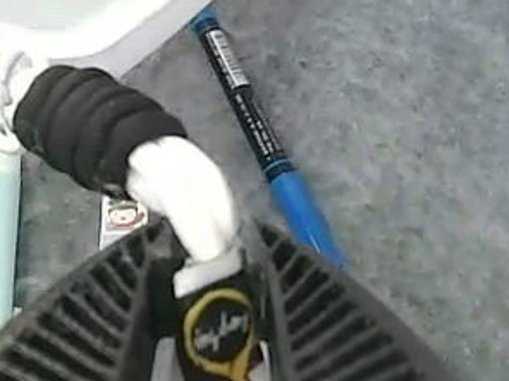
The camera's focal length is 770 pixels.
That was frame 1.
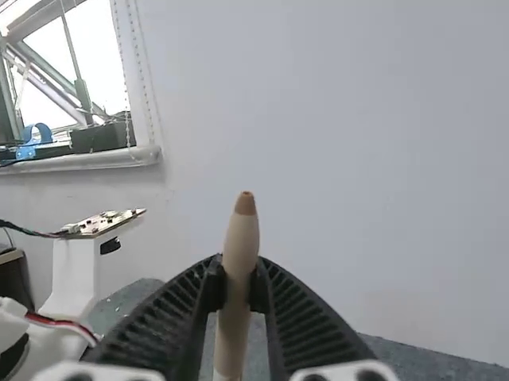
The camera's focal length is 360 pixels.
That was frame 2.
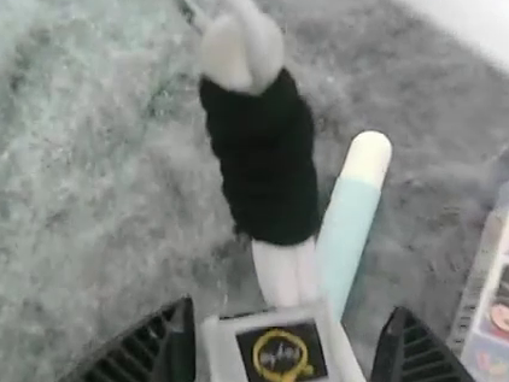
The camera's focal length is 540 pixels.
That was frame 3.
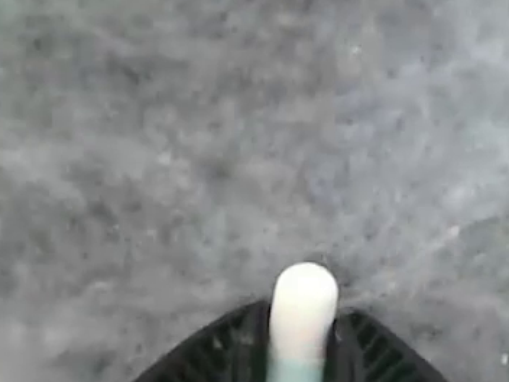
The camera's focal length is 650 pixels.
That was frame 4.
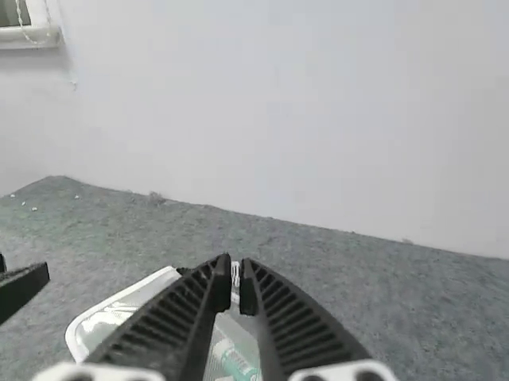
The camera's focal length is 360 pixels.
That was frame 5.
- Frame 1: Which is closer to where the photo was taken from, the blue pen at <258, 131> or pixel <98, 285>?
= pixel <98, 285>
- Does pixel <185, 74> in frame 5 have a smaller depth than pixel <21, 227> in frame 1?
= No.
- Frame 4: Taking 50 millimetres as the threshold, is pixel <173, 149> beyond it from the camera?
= Yes.
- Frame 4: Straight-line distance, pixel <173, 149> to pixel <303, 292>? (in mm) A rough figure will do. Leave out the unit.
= 33
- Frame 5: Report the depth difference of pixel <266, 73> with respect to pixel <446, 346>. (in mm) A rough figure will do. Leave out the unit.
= 127
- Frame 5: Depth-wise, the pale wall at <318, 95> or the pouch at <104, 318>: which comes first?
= pouch
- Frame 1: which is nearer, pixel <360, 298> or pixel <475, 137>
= pixel <360, 298>
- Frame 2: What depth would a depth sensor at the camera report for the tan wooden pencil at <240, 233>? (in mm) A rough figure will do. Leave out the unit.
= 115
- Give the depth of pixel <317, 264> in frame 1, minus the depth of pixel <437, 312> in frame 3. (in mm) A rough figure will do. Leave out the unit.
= -30
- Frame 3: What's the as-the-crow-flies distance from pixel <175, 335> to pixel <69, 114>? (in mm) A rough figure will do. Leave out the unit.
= 71
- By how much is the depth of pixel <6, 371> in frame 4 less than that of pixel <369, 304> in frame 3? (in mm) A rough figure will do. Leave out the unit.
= 20
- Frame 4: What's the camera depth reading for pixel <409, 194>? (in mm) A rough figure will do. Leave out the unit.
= 111
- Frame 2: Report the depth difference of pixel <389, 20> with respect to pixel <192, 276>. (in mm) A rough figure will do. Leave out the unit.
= 253
